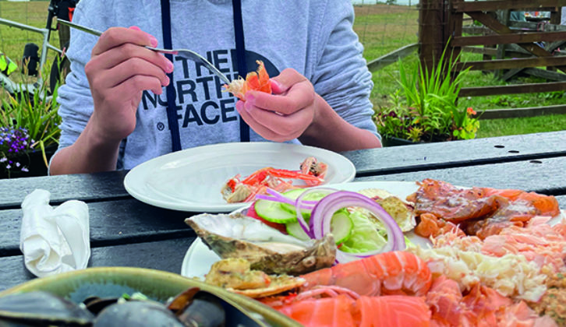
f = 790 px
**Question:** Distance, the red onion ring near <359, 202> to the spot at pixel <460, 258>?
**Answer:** 8 cm

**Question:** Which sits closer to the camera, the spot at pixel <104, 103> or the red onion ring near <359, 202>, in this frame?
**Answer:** the red onion ring near <359, 202>

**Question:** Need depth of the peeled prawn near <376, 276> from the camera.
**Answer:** 48 cm

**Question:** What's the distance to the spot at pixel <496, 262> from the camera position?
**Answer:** 49 cm

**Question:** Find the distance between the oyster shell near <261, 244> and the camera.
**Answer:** 51 cm

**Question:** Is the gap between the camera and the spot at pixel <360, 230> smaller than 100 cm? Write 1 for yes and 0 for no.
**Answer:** 1

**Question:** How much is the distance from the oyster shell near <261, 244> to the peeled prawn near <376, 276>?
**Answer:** 8 cm

